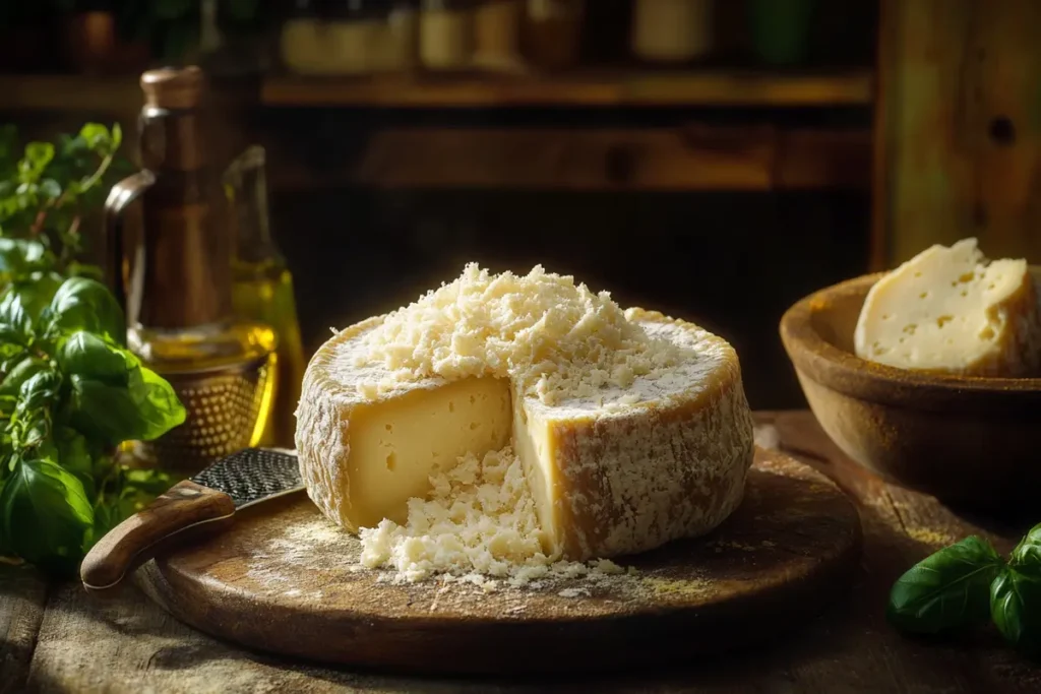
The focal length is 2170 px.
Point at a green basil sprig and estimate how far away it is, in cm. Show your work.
Pixel: (946, 589)
Endpoints: (894, 623), (999, 556)
Apparent size = sqrt((999 - 894)^2 + (623 - 556)^2) = 125 px
Physical size ≈ 5.3 cm
Depth = focal length * physical size / apparent size = 2170 * 5.3 / 125 = 92.0 cm
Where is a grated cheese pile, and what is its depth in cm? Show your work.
Pixel: (514, 338)
Endpoints: (367, 335), (680, 351)
Apparent size = sqrt((680 - 367)^2 + (351 - 335)^2) = 313 px
Physical size ≈ 14.4 cm
Depth = focal length * physical size / apparent size = 2170 * 14.4 / 313 = 99.8 cm
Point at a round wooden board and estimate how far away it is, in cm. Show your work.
Pixel: (507, 622)
Endpoints: (159, 602), (851, 570)
Apparent size = sqrt((851 - 159)^2 + (602 - 570)^2) = 693 px
Physical size ≈ 29.5 cm
Depth = focal length * physical size / apparent size = 2170 * 29.5 / 693 = 92.4 cm
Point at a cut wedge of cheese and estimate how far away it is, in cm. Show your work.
Pixel: (559, 443)
Endpoints: (297, 431), (752, 446)
Apparent size = sqrt((752 - 297)^2 + (446 - 431)^2) = 455 px
Physical size ≈ 20.7 cm
Depth = focal length * physical size / apparent size = 2170 * 20.7 / 455 = 98.7 cm
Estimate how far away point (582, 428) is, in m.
0.941
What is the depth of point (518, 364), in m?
0.989
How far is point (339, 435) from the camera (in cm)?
98.0
